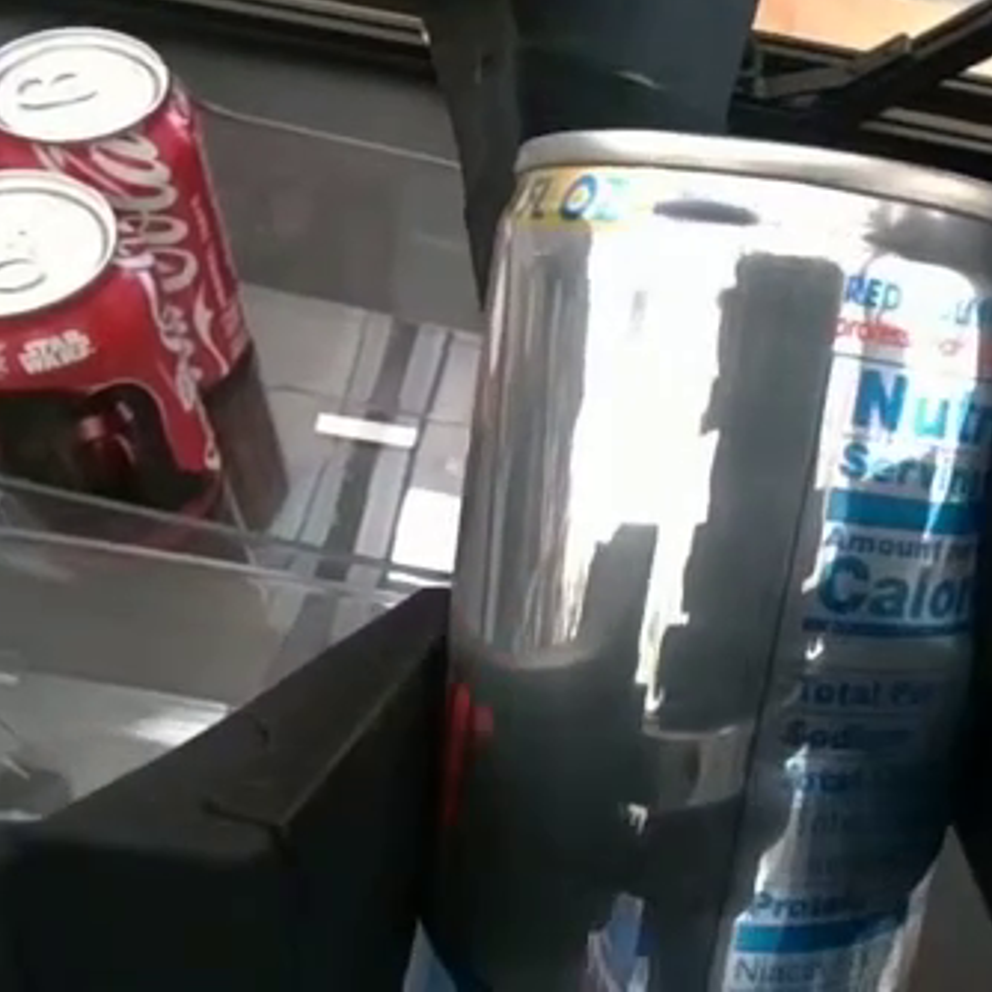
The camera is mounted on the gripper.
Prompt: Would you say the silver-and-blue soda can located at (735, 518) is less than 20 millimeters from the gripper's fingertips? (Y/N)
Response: N

